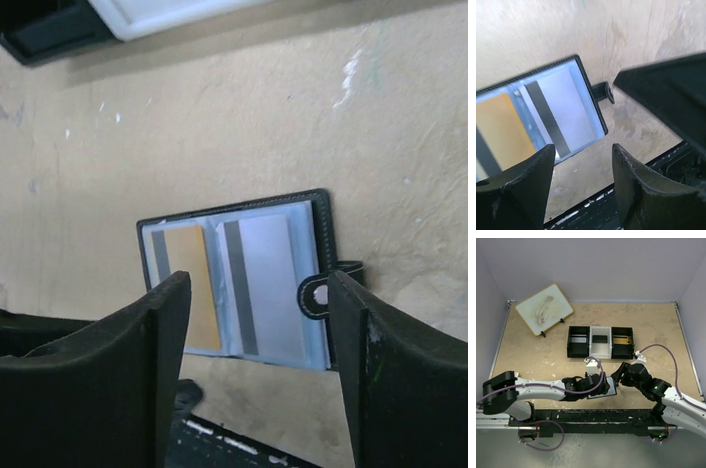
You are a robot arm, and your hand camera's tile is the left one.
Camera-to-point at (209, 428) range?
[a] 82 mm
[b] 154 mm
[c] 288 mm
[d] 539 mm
[c] 288 mm
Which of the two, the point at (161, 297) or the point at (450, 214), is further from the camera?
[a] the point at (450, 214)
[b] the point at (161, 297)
[a] the point at (450, 214)
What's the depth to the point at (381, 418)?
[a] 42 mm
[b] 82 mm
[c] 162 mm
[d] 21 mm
[b] 82 mm
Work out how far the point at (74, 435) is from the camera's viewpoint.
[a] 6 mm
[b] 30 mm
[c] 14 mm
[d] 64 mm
[d] 64 mm
